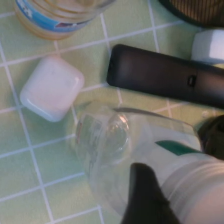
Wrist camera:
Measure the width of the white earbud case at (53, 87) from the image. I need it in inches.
1.7 inches

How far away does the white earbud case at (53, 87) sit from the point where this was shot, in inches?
10.3 inches

